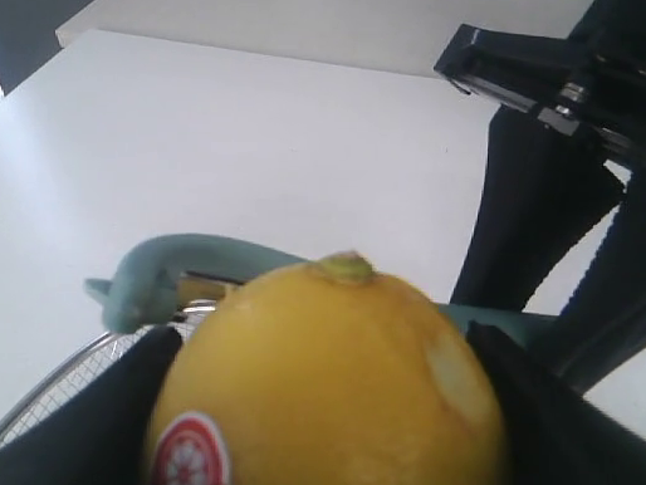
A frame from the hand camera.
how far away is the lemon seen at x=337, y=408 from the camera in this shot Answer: 8.4 cm
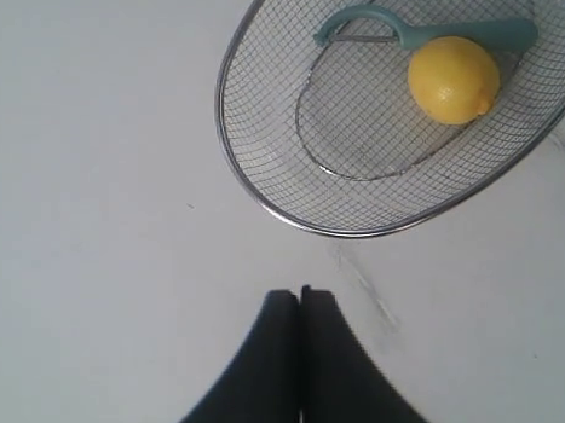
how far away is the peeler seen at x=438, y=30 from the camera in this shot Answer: 43.5 cm
